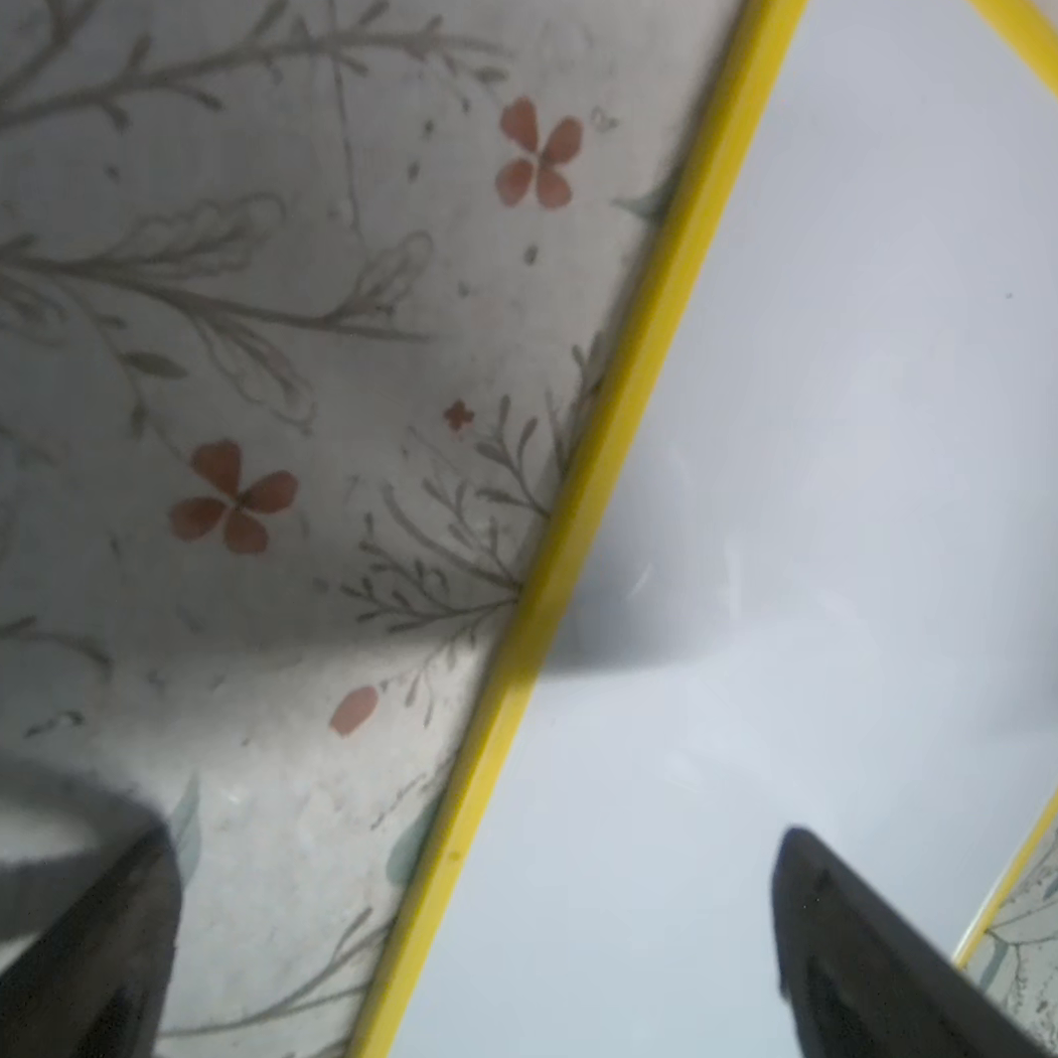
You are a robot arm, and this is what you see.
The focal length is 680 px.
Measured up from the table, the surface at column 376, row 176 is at 0.0 centimetres.
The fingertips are 1.7 centimetres off the table.
